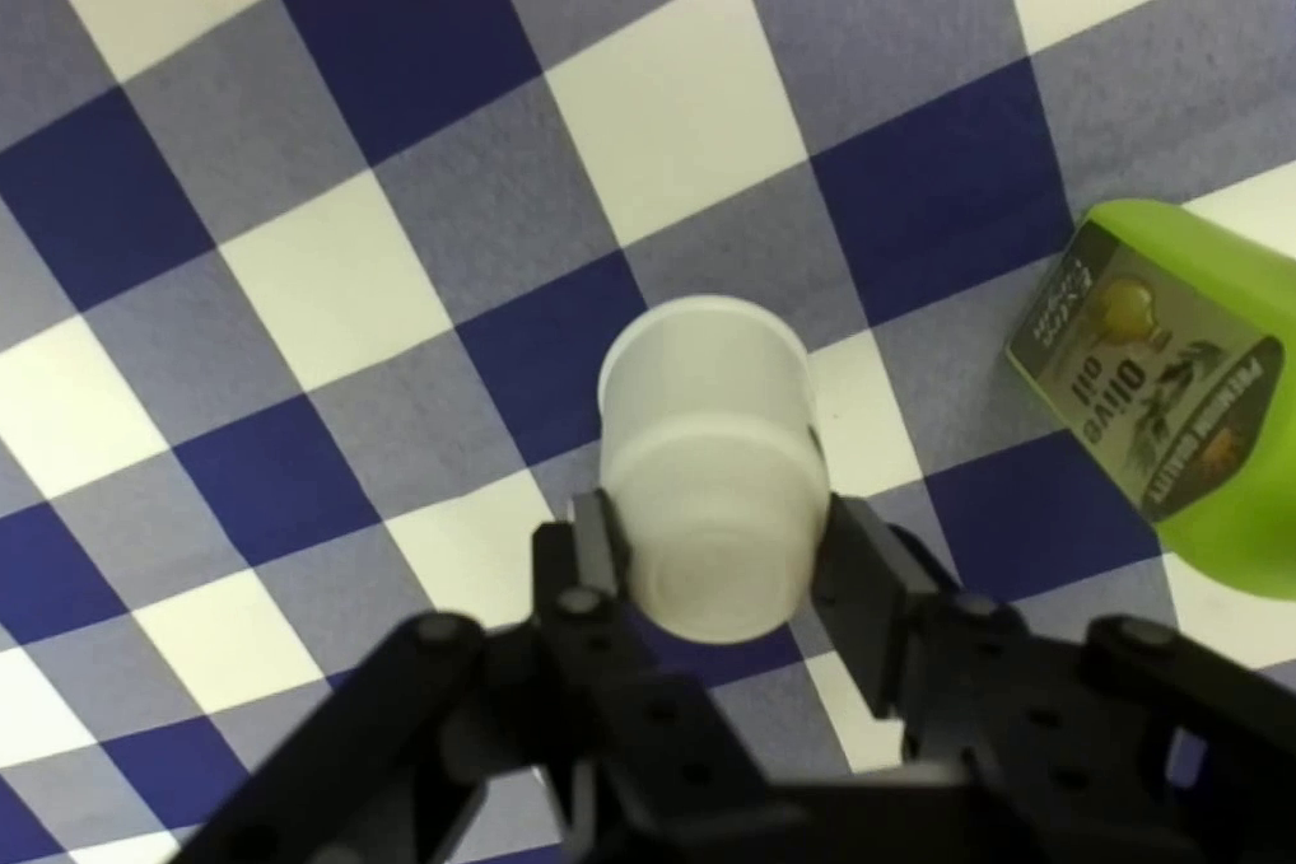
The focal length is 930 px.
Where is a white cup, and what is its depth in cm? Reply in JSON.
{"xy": [713, 477], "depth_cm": 14.8}
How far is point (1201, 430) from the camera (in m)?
0.134
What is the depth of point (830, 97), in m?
0.194
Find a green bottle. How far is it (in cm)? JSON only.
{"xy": [1183, 344], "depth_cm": 14.5}
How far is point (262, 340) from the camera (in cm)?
23.6
